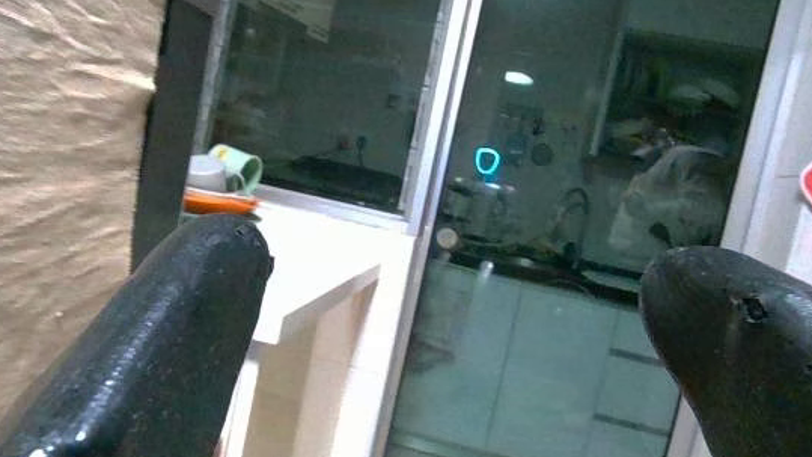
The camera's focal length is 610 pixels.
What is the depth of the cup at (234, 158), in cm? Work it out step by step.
True size ≈ 9.6 cm
Edges: (221, 143), (257, 183)
Apparent size = √((257 - 221)² + (183 - 143)²) = 54 px
Distance = focal length · true size / apparent size = 610 · 9.6 / 54 = 108.4 cm
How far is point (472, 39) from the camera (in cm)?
119.0
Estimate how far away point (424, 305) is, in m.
1.281
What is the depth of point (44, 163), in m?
0.357
